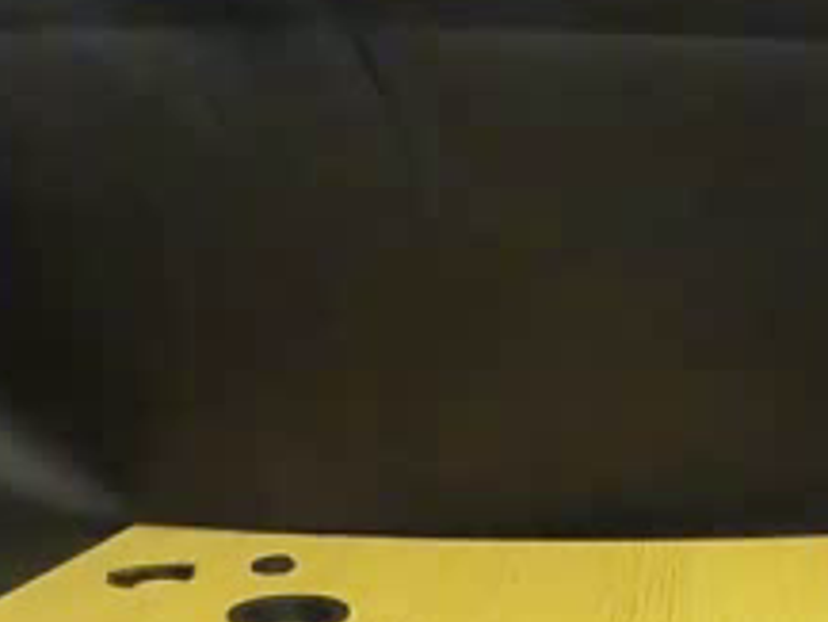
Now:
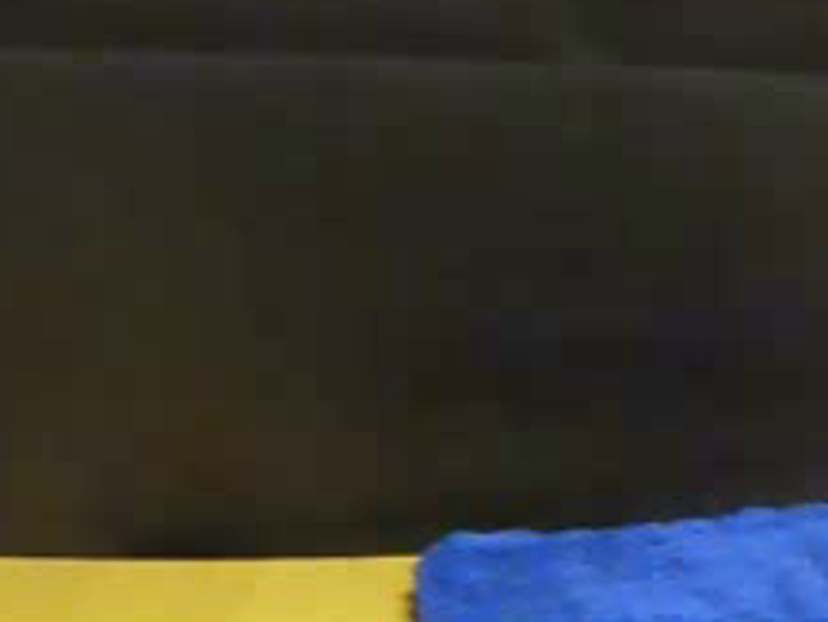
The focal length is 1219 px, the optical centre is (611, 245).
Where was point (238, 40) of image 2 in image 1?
[711, 23]
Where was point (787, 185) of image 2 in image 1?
out of view
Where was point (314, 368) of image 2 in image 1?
[772, 347]
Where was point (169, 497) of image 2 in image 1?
[614, 475]
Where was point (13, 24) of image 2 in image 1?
[483, 5]
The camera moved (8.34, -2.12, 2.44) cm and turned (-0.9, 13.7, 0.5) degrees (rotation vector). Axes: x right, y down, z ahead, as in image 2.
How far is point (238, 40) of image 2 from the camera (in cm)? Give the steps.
In image 1: (711, 23)
Lens distortion: too large to triangulate
Estimated depth ~ 54.0 cm
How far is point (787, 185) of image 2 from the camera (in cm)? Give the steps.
In image 1: out of view, so can't triangulate
Estimated depth ~ 62.9 cm
